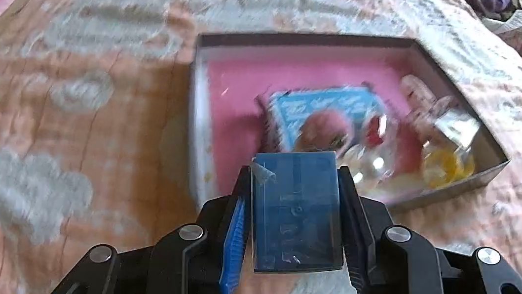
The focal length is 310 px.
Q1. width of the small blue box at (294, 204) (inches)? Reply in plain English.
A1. In reality, the small blue box at (294, 204) is 1.1 inches wide.

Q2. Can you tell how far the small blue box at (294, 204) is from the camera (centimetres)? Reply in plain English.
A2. The distance between the lens and the small blue box at (294, 204) is 9.4 centimetres.

